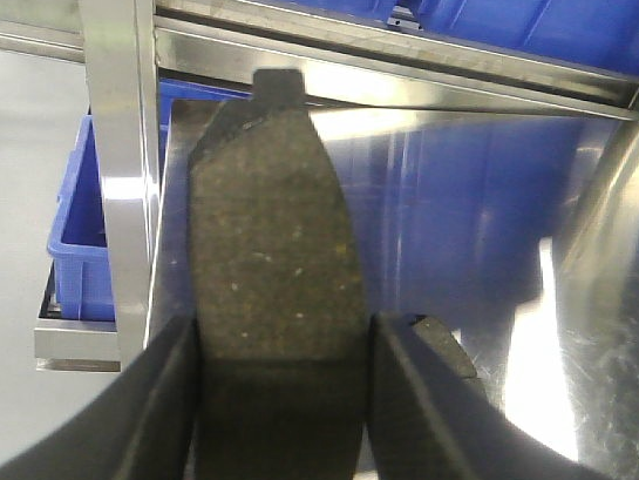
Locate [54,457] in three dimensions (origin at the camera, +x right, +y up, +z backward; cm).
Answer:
(-3.2, -2.6, -6.9)

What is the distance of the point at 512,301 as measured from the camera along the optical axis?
429mm

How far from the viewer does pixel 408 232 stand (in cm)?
47.0

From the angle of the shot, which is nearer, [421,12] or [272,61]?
[272,61]

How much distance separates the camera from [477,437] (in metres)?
0.08

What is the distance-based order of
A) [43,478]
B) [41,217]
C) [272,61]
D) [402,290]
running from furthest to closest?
[41,217]
[272,61]
[402,290]
[43,478]

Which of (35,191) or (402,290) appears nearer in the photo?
(402,290)

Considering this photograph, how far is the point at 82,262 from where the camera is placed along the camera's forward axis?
2.644 ft

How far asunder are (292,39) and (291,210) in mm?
535

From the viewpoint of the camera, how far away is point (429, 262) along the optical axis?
446mm

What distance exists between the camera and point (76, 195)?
35.38 inches

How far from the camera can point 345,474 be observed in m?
0.12

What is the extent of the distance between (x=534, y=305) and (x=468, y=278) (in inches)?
1.87

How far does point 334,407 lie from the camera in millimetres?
112

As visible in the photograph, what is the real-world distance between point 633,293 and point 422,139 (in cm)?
23.1

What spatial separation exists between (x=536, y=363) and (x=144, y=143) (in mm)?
421

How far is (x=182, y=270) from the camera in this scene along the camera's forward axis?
0.40 meters

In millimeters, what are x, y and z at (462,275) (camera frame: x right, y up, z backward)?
(106, -26, -441)

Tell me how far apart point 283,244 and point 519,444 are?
5.0 cm

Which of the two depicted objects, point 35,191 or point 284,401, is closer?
point 284,401

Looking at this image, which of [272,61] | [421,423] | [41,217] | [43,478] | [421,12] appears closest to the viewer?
[43,478]

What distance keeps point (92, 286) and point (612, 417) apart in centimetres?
70.9

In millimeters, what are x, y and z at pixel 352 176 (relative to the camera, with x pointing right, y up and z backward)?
(29, 57, -517)
